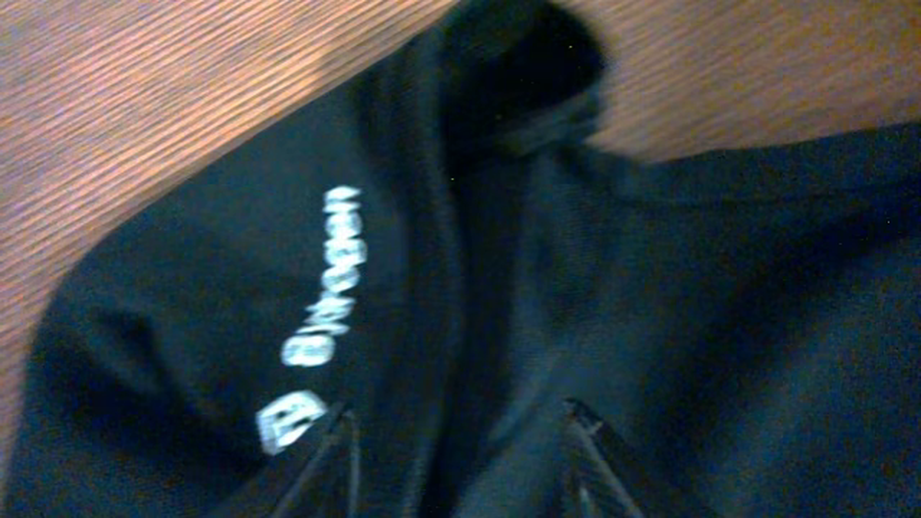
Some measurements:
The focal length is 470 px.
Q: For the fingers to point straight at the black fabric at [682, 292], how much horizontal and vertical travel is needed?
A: Right by 6.4 cm and up by 0.4 cm.
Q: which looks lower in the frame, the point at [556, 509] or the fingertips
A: The point at [556, 509].
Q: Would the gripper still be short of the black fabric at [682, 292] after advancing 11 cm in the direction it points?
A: No.
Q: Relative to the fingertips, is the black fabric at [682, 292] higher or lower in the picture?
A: Higher.
